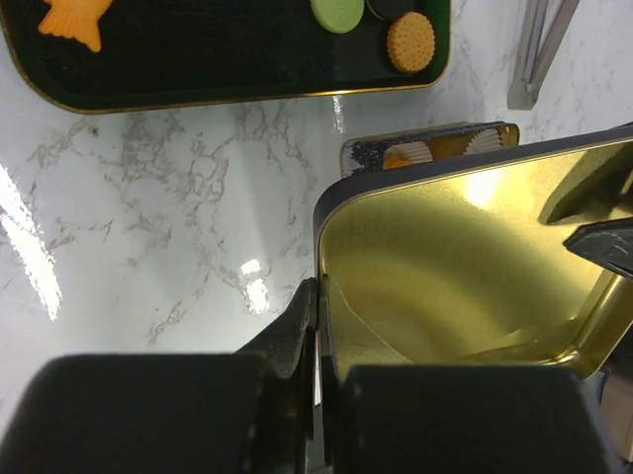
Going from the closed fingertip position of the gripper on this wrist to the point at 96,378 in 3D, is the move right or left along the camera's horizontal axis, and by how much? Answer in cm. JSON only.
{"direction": "left", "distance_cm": 1.7}

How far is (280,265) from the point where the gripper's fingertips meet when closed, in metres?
0.185

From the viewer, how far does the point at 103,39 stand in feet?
0.744

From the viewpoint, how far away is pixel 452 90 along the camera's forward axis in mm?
382

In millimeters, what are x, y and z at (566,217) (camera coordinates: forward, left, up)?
(187, -119, 10)

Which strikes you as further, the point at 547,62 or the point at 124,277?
the point at 547,62

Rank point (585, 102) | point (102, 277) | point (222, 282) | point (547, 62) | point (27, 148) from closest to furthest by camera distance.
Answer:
1. point (27, 148)
2. point (102, 277)
3. point (222, 282)
4. point (547, 62)
5. point (585, 102)

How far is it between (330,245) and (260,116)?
181mm

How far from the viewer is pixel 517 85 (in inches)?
16.58

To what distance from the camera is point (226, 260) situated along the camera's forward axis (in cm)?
30.4

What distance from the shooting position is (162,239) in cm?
27.6

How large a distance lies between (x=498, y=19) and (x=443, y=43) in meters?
0.104

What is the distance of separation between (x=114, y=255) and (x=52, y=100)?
10.1 centimetres

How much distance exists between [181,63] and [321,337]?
0.757ft

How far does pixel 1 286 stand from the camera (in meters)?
0.234

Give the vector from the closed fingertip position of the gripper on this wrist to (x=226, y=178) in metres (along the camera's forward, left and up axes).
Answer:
(0.139, 0.070, 0.064)

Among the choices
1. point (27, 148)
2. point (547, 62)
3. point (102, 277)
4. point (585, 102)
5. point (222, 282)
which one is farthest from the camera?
point (585, 102)

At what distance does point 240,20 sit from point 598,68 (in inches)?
19.32

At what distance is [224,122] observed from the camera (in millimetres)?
278

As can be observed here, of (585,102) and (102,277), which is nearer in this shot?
(102,277)

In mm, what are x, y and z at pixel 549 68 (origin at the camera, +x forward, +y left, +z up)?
(418, -248, 186)

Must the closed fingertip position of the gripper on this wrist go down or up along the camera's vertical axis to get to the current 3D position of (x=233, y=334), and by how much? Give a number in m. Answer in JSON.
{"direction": "down", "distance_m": 0.061}

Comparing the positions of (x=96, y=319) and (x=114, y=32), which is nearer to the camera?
(x=114, y=32)

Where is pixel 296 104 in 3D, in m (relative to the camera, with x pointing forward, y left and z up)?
(0.303, 0.020, 0.105)

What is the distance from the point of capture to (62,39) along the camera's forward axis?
214 mm

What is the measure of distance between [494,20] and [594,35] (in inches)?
7.79

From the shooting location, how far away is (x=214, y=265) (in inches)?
11.80
